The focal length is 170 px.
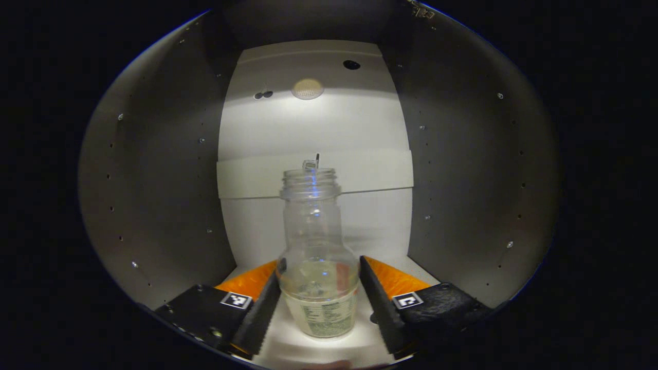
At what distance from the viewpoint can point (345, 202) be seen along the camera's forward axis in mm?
271

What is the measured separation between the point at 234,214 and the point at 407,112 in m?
0.383

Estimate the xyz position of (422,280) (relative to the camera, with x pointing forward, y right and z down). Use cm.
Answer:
(20.0, 16.0, 17.8)

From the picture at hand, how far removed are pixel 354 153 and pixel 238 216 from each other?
0.238 m

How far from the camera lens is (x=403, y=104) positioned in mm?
260

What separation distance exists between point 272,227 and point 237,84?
0.336m

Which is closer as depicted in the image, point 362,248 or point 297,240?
point 297,240

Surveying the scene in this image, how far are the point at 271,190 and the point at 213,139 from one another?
152 millimetres

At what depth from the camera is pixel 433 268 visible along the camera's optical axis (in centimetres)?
20.3

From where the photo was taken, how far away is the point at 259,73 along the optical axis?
0.242 metres

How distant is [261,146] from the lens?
25.4 cm

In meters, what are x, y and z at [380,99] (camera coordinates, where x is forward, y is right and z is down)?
(0.268, 0.102, -0.193)

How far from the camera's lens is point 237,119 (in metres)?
0.246

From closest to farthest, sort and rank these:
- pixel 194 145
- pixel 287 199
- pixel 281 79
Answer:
pixel 287 199 → pixel 194 145 → pixel 281 79

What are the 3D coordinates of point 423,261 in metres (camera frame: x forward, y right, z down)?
(0.235, 0.174, 0.154)

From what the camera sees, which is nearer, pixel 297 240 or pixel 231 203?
pixel 297 240

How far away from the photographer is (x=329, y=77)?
25.7 centimetres

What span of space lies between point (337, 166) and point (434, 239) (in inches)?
8.40

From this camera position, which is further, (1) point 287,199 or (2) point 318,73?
(2) point 318,73

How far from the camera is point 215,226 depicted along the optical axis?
224 mm

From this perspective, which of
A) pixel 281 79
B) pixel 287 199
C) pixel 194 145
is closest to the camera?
pixel 287 199

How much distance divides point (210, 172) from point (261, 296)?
0.784 ft

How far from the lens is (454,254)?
0.163 meters
